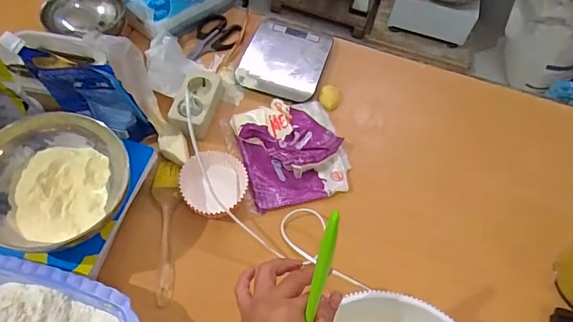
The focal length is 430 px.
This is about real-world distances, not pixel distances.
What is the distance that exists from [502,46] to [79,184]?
1.755 m

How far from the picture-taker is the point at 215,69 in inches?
29.20

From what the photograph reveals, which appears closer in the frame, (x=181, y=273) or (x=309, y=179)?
(x=181, y=273)

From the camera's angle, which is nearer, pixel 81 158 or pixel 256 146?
pixel 81 158

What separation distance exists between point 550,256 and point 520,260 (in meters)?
0.041

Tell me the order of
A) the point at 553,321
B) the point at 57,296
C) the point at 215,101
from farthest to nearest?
the point at 215,101 → the point at 553,321 → the point at 57,296

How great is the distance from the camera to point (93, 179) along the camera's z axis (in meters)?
0.544

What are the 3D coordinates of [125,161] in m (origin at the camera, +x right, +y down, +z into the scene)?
(-0.196, 0.000, 0.521)

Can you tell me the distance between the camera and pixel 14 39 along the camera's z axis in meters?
0.477

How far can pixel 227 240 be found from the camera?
0.583m

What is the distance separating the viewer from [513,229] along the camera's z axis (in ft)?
2.153

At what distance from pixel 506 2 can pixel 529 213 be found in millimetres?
1364

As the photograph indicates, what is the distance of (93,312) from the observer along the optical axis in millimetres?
489

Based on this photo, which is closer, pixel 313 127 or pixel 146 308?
pixel 146 308

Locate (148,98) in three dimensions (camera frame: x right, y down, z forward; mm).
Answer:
(-212, -97, 656)

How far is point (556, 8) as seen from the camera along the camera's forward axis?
4.813 feet

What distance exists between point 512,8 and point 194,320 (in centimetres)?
174.3

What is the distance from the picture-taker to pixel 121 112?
1.942 ft

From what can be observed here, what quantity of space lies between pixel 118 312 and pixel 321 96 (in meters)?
0.438

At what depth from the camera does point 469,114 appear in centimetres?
73.0

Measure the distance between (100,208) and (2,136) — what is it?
13.8cm

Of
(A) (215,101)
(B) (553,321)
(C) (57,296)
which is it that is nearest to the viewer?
(C) (57,296)

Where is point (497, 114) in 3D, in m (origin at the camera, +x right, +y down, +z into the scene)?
(0.347, -0.077, 0.704)
